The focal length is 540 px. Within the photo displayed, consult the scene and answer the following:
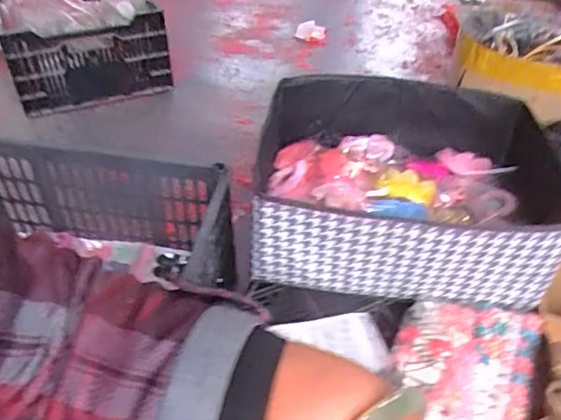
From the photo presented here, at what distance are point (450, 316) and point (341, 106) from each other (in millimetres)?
398

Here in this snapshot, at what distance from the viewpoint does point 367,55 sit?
68.06 inches

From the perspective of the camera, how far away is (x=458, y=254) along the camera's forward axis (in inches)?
26.07

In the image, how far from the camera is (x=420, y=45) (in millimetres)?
1825

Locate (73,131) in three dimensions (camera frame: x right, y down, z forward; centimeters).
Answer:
(-57.7, -21.9, 152.2)

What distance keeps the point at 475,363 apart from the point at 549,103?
74.4 cm

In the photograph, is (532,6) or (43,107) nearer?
(532,6)

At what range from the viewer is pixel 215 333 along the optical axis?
29.3 centimetres

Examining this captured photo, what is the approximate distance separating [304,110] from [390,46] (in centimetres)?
94.4

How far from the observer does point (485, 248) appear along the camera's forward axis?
0.647 meters

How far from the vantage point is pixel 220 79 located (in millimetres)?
1734

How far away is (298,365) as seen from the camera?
0.934 feet

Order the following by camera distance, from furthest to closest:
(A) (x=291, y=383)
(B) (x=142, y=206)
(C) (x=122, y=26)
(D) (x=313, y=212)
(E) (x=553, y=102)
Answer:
(C) (x=122, y=26) > (E) (x=553, y=102) > (B) (x=142, y=206) > (D) (x=313, y=212) > (A) (x=291, y=383)

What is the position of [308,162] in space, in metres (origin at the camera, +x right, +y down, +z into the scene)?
(0.045, -0.077, 0.874)

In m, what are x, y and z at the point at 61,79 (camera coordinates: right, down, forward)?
(-0.587, -0.350, 1.467)

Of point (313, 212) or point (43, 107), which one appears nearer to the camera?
point (313, 212)

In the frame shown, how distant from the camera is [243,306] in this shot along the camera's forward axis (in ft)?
1.046

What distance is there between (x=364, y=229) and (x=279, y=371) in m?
0.385

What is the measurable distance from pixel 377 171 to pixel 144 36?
94.7 cm

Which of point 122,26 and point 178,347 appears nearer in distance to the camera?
point 178,347

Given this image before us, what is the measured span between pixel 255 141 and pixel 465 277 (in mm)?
819

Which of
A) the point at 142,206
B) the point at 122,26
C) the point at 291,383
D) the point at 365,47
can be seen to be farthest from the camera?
the point at 365,47

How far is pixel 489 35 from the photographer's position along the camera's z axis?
1227 mm
